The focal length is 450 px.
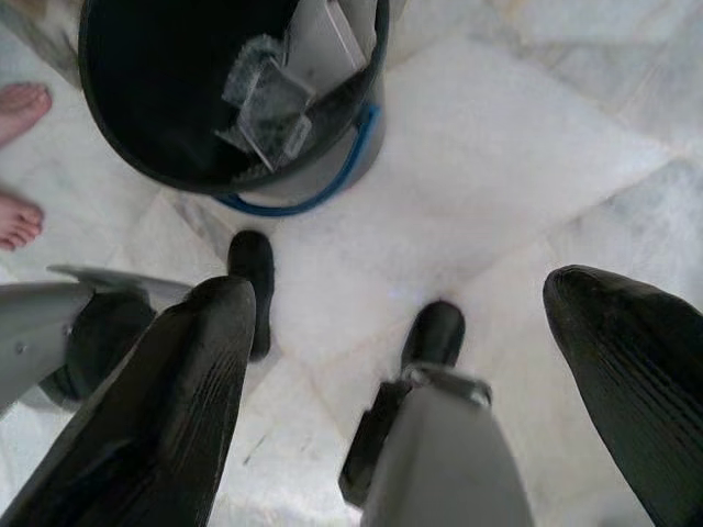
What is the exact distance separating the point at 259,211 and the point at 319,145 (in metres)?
0.161

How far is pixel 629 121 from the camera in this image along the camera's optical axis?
1.827 feet

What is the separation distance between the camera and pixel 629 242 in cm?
56.2

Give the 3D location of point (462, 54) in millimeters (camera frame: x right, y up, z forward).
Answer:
(160, 273, 593)

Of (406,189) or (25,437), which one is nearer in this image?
(406,189)

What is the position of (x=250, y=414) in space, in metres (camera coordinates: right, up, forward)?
(-0.143, -0.242, 0.670)

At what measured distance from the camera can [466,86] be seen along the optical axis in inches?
23.39

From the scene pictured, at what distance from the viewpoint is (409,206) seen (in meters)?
0.613

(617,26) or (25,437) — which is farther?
(25,437)

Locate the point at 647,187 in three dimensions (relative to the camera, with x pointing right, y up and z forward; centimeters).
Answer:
(38.8, 8.7, 55.6)

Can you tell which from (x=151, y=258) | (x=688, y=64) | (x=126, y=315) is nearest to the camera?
(x=126, y=315)

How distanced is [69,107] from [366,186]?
1.705 ft

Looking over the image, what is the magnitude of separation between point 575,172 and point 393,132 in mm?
246

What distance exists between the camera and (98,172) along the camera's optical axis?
723mm

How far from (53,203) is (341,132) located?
0.622 meters

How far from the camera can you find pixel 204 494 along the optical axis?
0.071 m

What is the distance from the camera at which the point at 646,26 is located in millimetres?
549

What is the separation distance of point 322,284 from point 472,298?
0.213 meters

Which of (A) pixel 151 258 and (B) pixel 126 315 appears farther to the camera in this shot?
(A) pixel 151 258

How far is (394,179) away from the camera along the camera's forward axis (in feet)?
2.018

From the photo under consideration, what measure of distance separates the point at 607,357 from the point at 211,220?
2.151 feet

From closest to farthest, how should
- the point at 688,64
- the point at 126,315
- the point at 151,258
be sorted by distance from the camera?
the point at 126,315 → the point at 688,64 → the point at 151,258

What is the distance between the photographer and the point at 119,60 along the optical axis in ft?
1.475
